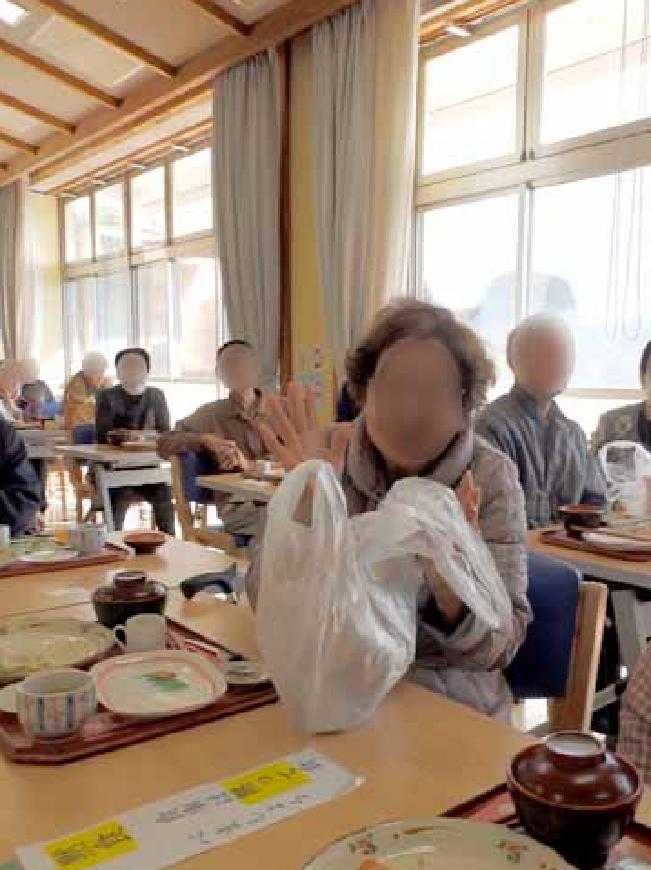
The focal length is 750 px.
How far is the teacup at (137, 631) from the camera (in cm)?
115.3
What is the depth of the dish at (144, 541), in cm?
183.9
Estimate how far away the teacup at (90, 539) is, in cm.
169.1
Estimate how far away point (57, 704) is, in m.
0.853
